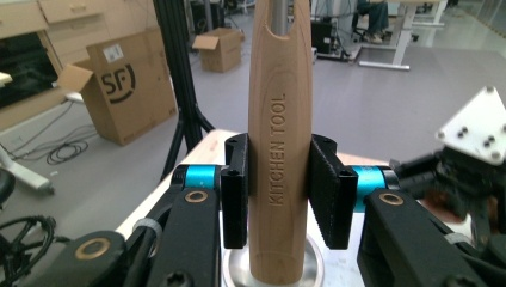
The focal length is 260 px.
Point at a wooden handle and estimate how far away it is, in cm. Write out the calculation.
Location: (282, 68)
Opposite edges: (250, 141), (310, 142)
Size in the image = √((310 - 250)² + (142 - 141)²) = 60 px
True size ≈ 1.9 cm
Distance from the camera = focal length · true size / size in the image = 260 · 1.9 / 60 = 8.2 cm
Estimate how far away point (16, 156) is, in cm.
163.3
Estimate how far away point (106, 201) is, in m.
1.317
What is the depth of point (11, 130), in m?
1.877
